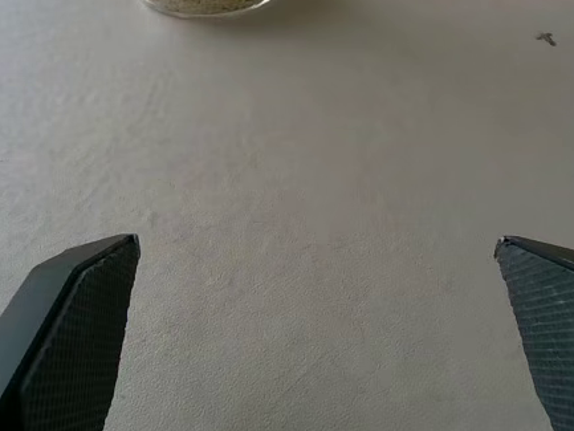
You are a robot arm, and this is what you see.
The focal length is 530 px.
How much farther from the viewer is the spot at pixel (471, 215) than the spot at pixel (153, 421), in inches? Number only.
1.5

How much farther from the viewer is the spot at pixel (403, 265) than the spot at pixel (21, 321), in inches? Number only.
2.8

From where this photo was taken, how far away is the spot at pixel (58, 145), in inches? Number only.
6.1

